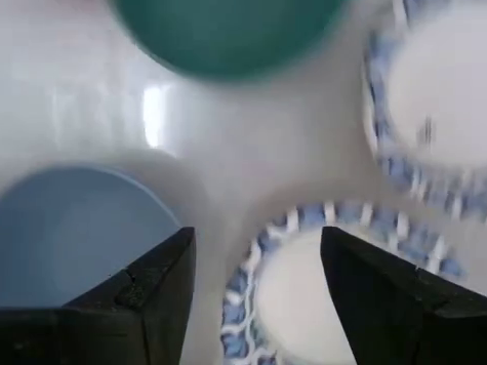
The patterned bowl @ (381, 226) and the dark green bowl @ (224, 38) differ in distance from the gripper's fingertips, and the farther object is the patterned bowl.
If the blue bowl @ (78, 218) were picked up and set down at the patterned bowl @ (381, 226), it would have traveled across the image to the right.
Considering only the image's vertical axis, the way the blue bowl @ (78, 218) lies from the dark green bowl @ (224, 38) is down.
